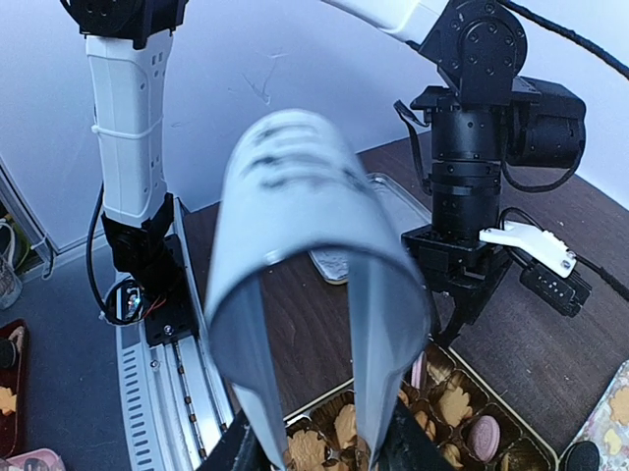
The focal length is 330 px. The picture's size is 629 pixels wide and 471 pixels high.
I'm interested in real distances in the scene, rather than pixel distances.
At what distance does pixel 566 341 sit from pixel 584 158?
0.435 m

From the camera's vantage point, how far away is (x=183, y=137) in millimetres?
538

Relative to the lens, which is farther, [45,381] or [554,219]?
[554,219]

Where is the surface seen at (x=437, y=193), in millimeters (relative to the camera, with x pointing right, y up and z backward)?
(90, 30, -243)

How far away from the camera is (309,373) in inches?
12.80

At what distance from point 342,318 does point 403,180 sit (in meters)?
0.290

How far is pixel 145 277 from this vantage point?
375 millimetres

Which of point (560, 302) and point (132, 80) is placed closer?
point (560, 302)

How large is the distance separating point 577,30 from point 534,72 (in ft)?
0.478

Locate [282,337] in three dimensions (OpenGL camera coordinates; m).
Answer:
(-0.041, -0.117, -0.361)

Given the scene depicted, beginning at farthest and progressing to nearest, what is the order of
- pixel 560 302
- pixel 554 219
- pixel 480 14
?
pixel 554 219 → pixel 560 302 → pixel 480 14

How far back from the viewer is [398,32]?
17.2 centimetres

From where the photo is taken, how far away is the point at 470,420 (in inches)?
8.93

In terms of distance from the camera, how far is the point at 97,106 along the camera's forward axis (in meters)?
0.224

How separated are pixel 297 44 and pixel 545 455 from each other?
2.142 ft

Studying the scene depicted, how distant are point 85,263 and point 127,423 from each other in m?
0.326

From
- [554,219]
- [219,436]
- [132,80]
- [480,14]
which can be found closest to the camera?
[480,14]

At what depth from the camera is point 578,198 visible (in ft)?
1.546

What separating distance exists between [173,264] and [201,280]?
0.151 feet

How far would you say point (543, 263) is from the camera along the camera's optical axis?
202 millimetres

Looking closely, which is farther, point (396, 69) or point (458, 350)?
point (396, 69)

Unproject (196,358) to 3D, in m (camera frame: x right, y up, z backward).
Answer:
(-0.142, -0.144, -0.347)

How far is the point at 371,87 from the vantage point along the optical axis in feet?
2.062
